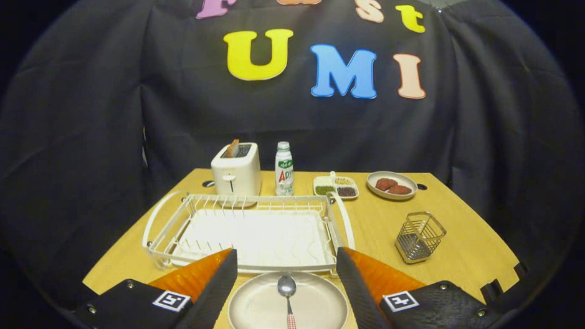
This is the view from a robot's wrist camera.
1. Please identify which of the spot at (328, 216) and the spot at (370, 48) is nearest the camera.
spot at (328, 216)
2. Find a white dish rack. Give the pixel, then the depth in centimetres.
(252, 230), 48.9 centimetres
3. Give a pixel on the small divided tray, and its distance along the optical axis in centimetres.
(335, 187), 75.4 centimetres
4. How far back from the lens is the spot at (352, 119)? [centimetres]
91.3
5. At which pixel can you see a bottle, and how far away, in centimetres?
(283, 169), 60.3 centimetres
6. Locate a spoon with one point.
(288, 308)
